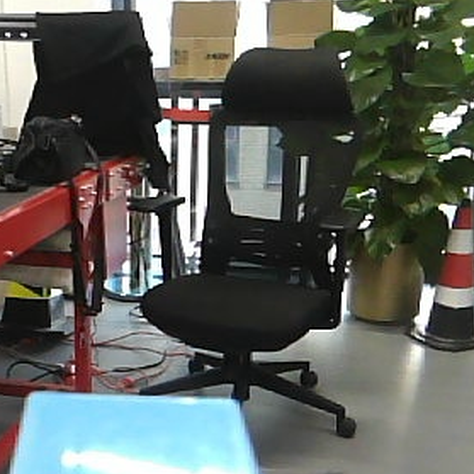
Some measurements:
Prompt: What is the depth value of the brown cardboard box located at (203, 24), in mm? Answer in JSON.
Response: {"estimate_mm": 3192}

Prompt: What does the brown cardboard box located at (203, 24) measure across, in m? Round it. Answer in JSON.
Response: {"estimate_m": 0.23}

